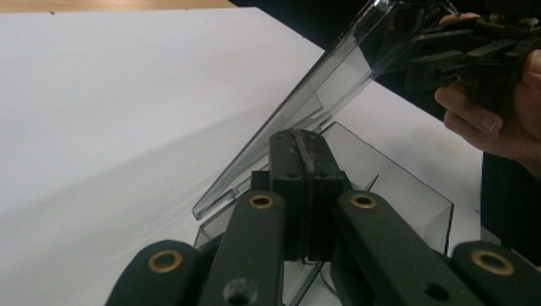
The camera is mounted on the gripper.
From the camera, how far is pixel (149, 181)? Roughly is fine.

Close to 21cm.

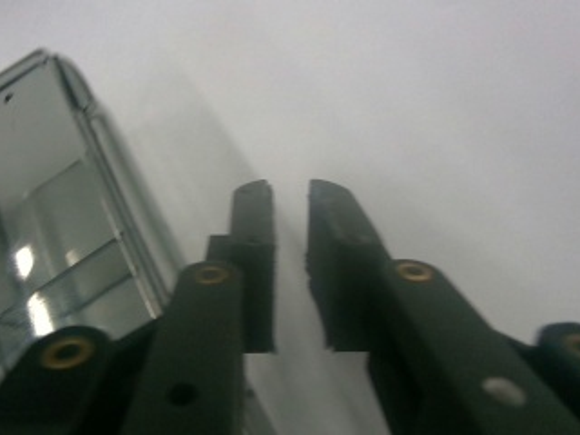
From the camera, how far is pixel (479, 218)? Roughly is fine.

Close to 13cm.

